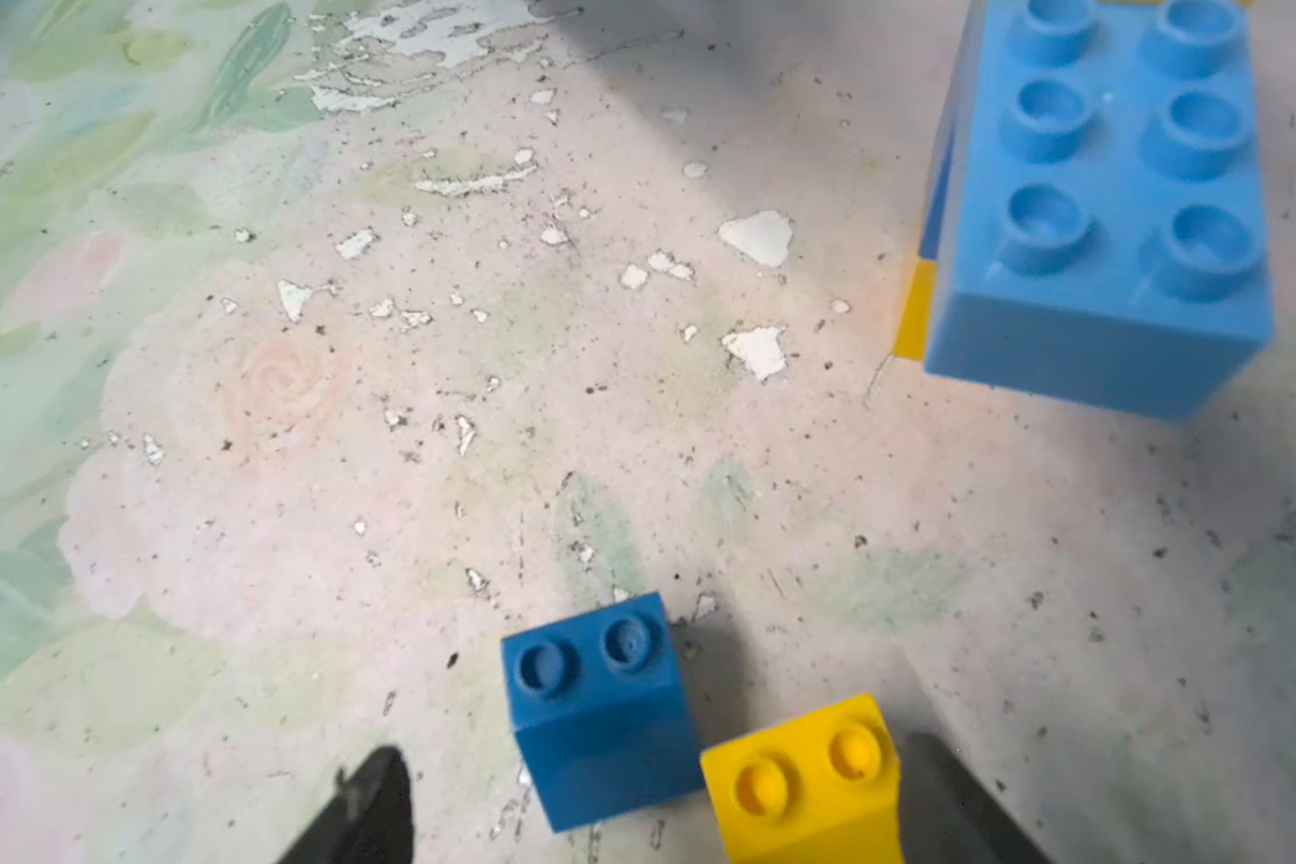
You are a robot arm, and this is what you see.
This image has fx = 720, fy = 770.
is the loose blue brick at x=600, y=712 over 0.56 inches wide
yes
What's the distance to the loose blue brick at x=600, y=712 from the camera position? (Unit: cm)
~13.0 centimeters
